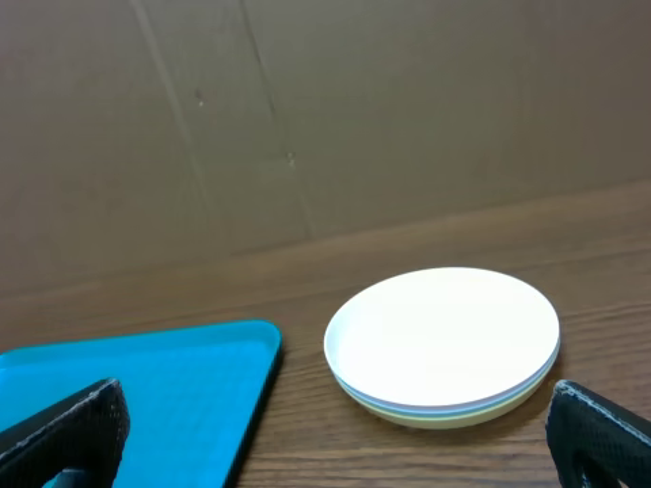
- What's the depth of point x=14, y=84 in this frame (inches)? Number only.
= 26
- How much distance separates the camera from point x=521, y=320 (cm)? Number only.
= 36
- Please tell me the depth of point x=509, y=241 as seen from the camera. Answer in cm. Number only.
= 51
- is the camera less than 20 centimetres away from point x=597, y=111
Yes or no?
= no
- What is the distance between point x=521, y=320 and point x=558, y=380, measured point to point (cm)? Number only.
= 6
